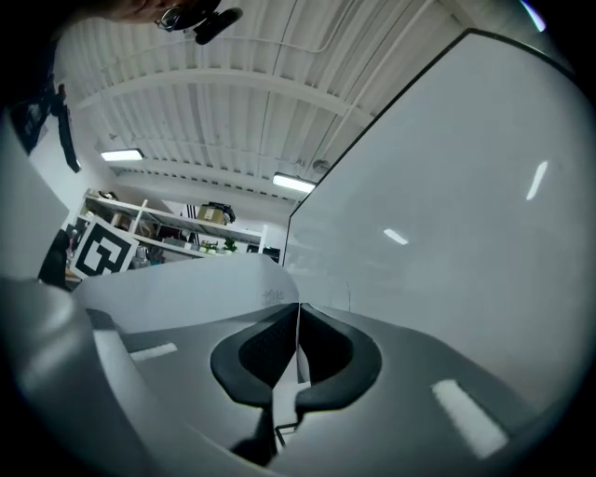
What depth does the camera see point (196, 228) at (centimeters)?
Answer:
~189 cm
I'm trying to tell which is farther from the camera, point (280, 132) or point (187, 190).
Answer:
point (187, 190)
Checking: how far is point (232, 220) from my camera right now (centimeters)?
Answer:
~223 cm
